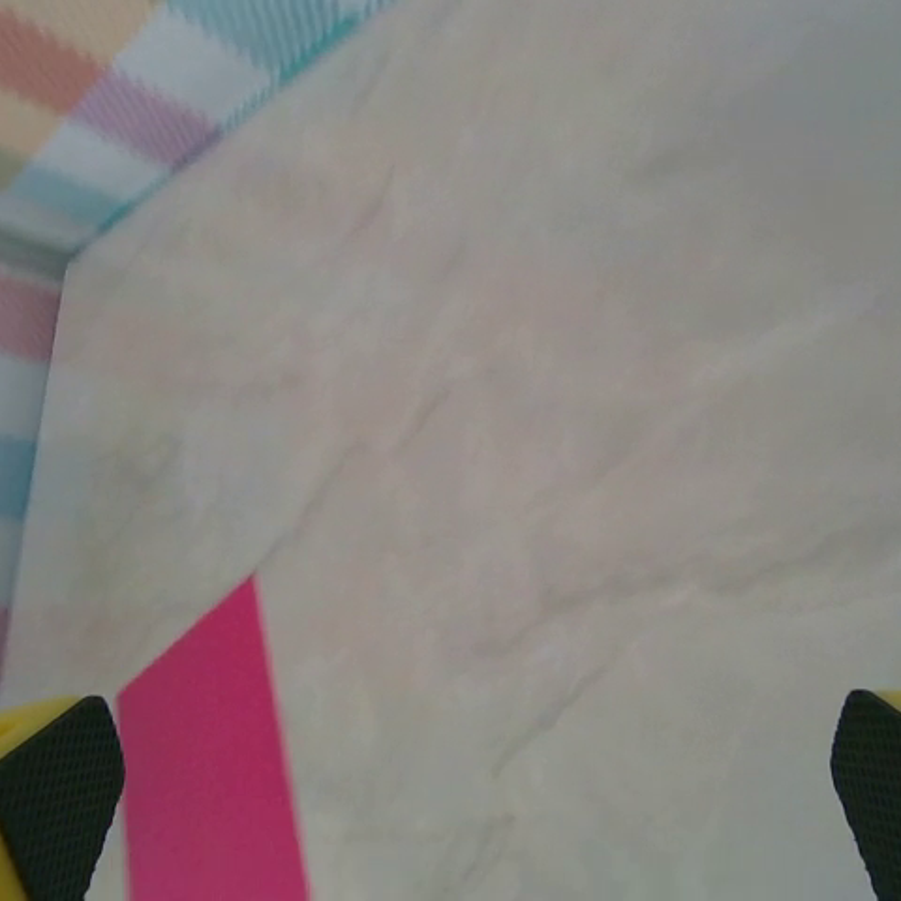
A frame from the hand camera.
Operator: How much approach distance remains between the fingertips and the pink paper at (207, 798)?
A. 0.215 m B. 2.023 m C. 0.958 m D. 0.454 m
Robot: A. 0.215 m
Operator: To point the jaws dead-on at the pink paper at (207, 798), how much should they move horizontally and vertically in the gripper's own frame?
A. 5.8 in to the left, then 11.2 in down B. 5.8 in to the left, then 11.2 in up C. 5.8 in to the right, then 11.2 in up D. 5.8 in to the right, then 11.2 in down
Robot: A. 5.8 in to the left, then 11.2 in down
